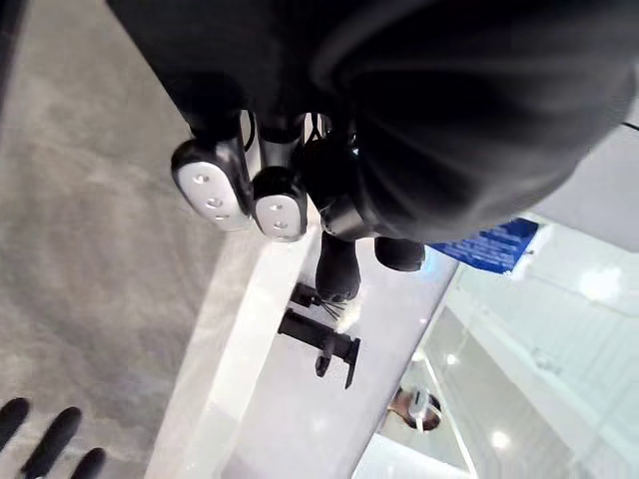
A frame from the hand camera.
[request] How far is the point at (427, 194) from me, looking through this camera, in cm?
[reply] Roughly 7 cm.
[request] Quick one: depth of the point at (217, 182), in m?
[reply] That's 0.09 m.
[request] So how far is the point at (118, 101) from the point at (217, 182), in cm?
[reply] They're about 13 cm apart.
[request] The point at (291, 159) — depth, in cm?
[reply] Maybe 10 cm.
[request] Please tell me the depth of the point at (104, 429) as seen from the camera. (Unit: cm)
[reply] Approximately 20 cm.
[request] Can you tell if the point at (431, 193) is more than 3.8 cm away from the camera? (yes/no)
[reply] yes
